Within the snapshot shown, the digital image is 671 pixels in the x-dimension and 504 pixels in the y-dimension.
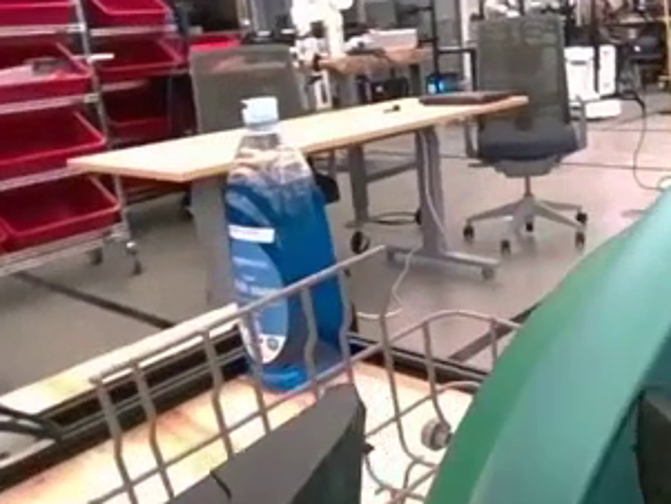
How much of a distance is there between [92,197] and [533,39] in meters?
2.34

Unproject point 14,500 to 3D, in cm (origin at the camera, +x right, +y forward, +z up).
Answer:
(-25.3, 59.9, -19.9)

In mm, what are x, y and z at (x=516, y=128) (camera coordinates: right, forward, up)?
(918, 3576, 622)

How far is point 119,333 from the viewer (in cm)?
297.9

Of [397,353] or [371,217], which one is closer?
[397,353]

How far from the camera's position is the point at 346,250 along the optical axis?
363.4 centimetres

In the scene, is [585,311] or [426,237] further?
[426,237]

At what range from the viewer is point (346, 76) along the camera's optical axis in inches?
141.63

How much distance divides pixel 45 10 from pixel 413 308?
7.253 ft

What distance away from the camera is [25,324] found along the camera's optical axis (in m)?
3.21

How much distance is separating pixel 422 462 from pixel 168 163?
76.59 inches

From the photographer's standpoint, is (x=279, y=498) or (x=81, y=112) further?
(x=81, y=112)

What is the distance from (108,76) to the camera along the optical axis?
4033 millimetres

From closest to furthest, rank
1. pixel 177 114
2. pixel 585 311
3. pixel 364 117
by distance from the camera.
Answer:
1. pixel 585 311
2. pixel 364 117
3. pixel 177 114

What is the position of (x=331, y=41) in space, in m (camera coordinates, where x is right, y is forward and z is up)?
(-0.006, 3.546, 1.010)

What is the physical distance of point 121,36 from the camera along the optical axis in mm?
4181

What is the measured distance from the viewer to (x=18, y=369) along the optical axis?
2775 millimetres

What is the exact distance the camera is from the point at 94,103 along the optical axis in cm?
377.9

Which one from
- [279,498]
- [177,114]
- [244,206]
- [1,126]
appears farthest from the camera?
[177,114]

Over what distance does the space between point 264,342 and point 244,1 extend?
4.28m

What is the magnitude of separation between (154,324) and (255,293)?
95.78 inches

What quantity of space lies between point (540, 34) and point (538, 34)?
0.036 ft

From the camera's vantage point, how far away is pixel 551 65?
11.437ft
